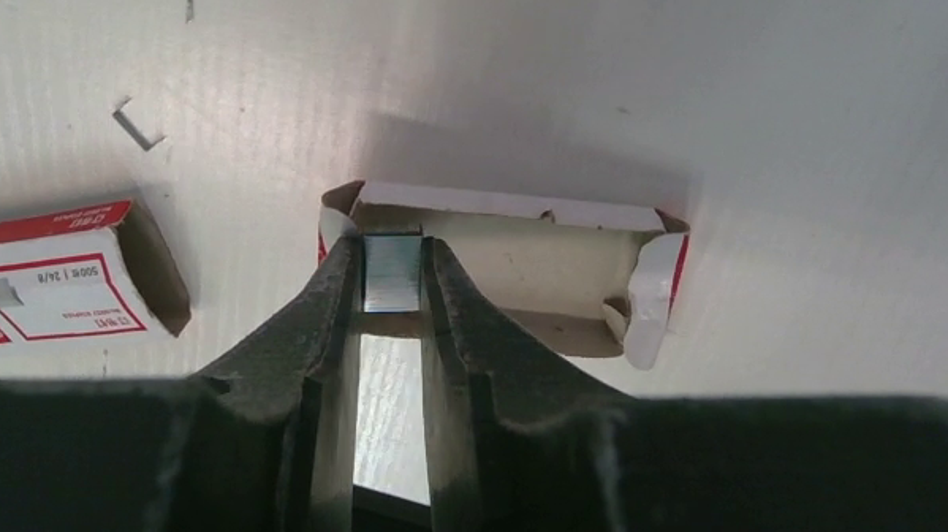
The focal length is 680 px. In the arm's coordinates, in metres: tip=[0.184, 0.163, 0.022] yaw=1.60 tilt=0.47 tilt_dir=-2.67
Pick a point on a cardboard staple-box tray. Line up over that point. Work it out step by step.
Cardboard staple-box tray: pixel (60, 281)
Going straight down, the gripper lands at: (391, 249)
Gap right in the picture ≈ -0.089 m
Gap up in the picture ≈ -0.022 m
Picture right, in the arm's axes = (cos(yaw), sin(yaw)) = (cos(1.60), sin(1.60)) = (-0.029, 1.000)
Picture up, in the arm's axes = (-sin(yaw), cos(yaw)) = (-1.000, -0.029)
Move = gap right × picture right + gap up × picture up = -0.089 × (-0.029, 1.000) + (-0.022) × (-1.000, -0.029) = (0.025, -0.088) m
Goal = tip + move = (0.184, 0.163) + (0.025, -0.088) = (0.209, 0.075) m
Length of the move = √(0.025² + (-0.088)²) = 0.091 m
Already lined up (within 0.02 m)? 0.091 ≥ 0.02, so no
